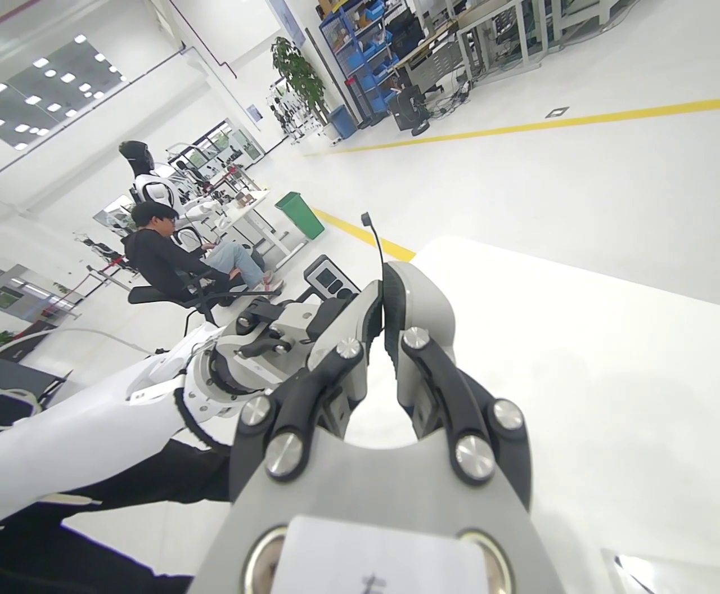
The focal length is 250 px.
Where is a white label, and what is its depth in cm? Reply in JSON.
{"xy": [326, 556], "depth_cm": 4.3}
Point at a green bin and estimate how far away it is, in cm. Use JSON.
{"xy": [291, 205], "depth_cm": 246.1}
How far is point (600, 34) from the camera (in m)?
2.41
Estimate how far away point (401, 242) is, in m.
1.89
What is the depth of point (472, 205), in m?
1.75
